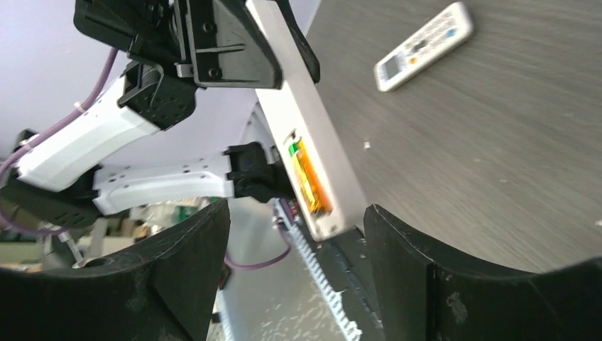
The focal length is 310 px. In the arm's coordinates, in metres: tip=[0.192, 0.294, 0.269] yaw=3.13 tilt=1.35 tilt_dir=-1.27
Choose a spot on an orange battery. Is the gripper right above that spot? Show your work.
Orange battery: at (312, 178)
Spot straight below the gripper: (324, 210)
Offset right in the image ≈ -0.002 m
Offset up in the image ≈ 0.017 m
Image right, in the arm's axes = (cos(yaw), sin(yaw)) = (cos(3.13), sin(3.13)) = (-1.000, 0.012)
Image up, in the arm's axes = (-sin(yaw), cos(yaw)) = (-0.012, -1.000)
Move = offset right · image right + offset up · image up = -0.002 · (-1.000, 0.012) + 0.017 · (-0.012, -1.000) = (0.002, -0.017) m
New position = tip + move = (0.192, 0.294) + (0.002, -0.017) = (0.194, 0.277) m
Distance to move = √(0.002² + (-0.017)²) = 0.017 m
Lined up (within 0.02 m)? 0.017 < 0.02, so yes
